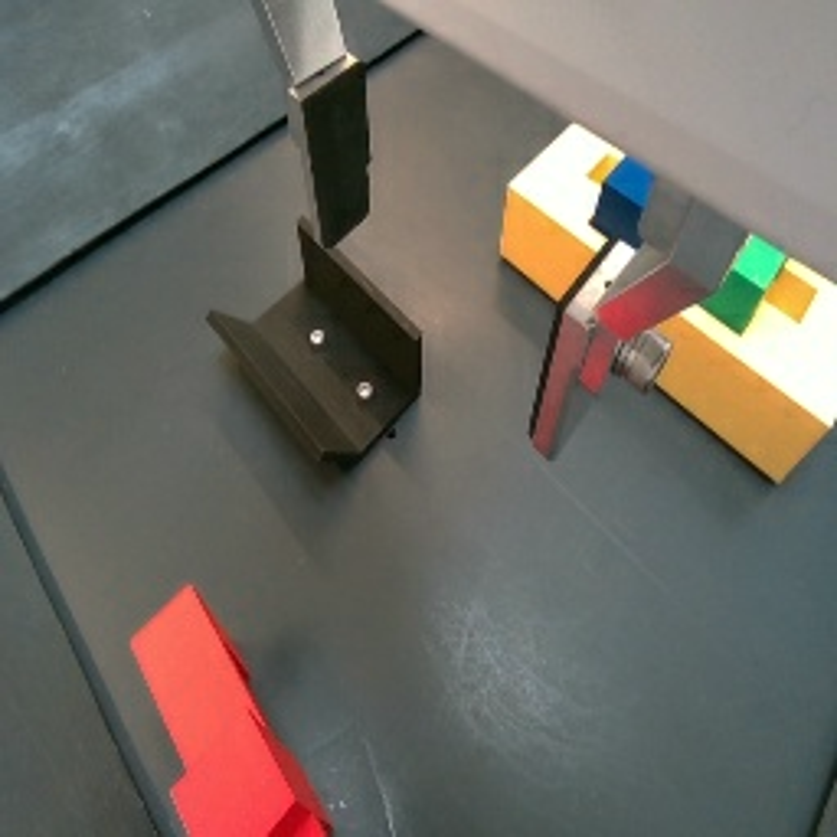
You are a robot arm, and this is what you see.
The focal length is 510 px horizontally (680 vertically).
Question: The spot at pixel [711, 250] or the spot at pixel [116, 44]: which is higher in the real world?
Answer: The spot at pixel [711, 250] is higher.

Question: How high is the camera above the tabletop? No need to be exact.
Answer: It's 11 inches up.

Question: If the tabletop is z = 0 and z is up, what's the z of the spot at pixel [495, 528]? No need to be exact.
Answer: It's 0 inches up.

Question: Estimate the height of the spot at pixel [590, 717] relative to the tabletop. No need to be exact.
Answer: It's 0 inches up.

